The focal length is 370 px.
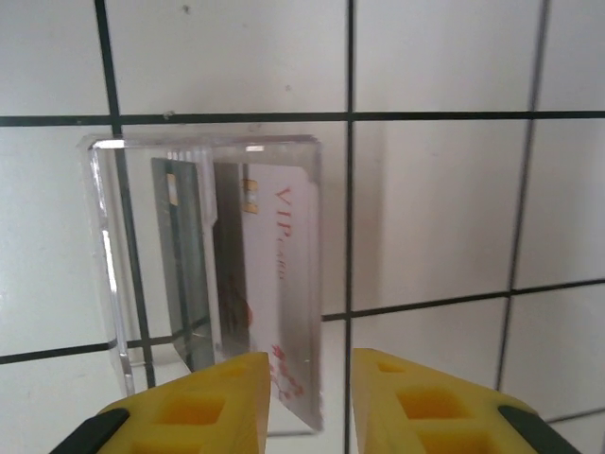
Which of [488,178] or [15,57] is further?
[488,178]

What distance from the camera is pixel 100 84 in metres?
0.145

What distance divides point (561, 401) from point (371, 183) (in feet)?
0.683

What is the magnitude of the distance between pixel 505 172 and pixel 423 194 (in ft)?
0.159

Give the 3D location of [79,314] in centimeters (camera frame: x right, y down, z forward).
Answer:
(-9.9, 3.7, 16.4)

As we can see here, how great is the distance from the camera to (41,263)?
0.156m

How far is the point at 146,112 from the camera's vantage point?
15.1 cm

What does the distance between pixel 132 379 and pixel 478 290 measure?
188 millimetres

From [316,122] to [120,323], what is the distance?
5.00 inches

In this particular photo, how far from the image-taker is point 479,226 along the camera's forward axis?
0.201 meters

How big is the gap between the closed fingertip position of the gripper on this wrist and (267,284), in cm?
4.1

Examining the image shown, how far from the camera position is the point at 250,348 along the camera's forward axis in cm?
14.4

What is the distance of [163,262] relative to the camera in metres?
0.167

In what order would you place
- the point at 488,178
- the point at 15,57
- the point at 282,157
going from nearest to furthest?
the point at 282,157
the point at 15,57
the point at 488,178

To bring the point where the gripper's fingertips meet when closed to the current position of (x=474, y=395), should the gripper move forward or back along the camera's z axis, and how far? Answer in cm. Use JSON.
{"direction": "back", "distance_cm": 2.8}

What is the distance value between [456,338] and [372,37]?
0.547 feet

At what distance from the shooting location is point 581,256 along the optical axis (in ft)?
0.729

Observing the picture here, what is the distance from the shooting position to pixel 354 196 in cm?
18.0

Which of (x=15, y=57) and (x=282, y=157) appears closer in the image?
(x=282, y=157)

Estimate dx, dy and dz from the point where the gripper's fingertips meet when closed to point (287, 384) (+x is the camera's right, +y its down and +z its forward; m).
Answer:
(-0.007, 0.020, 0.039)

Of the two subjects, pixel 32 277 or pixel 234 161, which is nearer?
pixel 234 161

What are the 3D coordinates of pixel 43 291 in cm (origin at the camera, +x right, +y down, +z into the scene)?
(-11.1, 2.6, 15.8)

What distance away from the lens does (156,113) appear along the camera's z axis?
0.152 meters

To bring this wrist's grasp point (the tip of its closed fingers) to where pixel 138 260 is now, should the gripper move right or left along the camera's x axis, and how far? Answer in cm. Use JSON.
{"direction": "left", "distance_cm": 7.4}

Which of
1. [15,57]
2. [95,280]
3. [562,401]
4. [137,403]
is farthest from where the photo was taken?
[562,401]

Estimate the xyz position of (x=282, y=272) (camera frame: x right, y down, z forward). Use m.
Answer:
(-0.007, 0.014, 0.122)

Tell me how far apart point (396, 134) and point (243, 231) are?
0.303 feet
